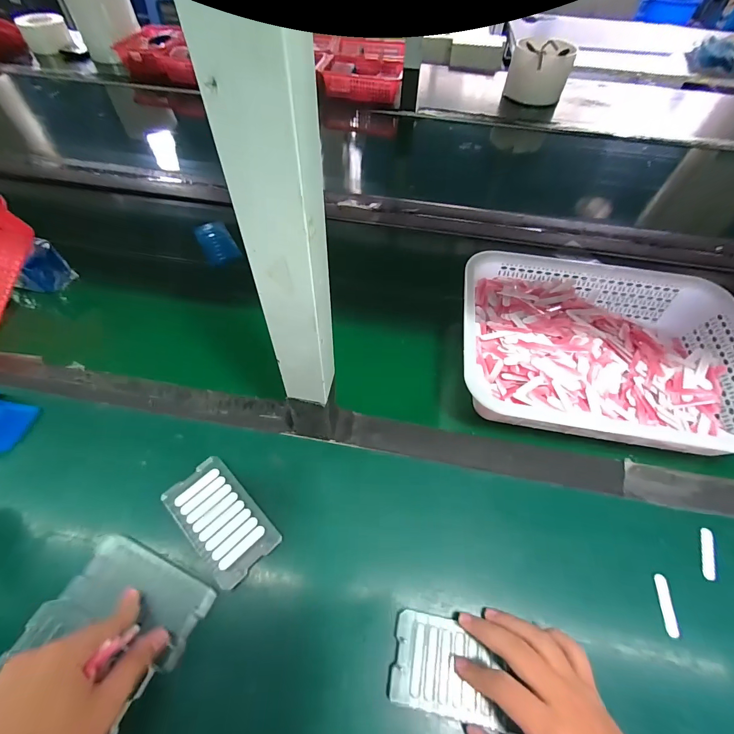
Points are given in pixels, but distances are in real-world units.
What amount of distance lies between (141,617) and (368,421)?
29.1 centimetres

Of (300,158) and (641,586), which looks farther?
(641,586)

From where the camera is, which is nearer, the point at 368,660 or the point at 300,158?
the point at 300,158

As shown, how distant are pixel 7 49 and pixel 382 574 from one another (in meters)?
1.840

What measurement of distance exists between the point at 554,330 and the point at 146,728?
56.6 cm

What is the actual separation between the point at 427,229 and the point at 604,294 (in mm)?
333

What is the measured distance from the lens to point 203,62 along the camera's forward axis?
14.4cm

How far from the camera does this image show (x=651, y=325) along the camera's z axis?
0.554 metres

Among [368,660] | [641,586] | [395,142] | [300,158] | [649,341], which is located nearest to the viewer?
[300,158]

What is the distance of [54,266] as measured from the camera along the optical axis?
554mm

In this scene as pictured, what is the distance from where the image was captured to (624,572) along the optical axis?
37.5 centimetres

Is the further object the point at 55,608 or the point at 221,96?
the point at 55,608

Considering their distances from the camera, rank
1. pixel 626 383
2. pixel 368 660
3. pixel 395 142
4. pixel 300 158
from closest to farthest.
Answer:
pixel 300 158
pixel 368 660
pixel 626 383
pixel 395 142

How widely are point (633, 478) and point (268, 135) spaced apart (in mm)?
502

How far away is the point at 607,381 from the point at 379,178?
39.95 inches

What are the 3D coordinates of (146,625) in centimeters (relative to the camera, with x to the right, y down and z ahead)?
(-20.0, 23.6, 33.0)

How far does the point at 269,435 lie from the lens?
445 mm

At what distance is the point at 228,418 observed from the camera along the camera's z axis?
1.492 ft

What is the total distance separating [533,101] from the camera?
99.7 cm

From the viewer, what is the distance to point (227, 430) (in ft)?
1.468

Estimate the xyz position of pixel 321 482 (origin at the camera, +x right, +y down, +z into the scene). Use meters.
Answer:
(-0.055, 0.140, 0.438)

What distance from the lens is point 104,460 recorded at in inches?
16.48

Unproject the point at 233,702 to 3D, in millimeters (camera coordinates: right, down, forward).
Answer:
(-114, 286, 310)
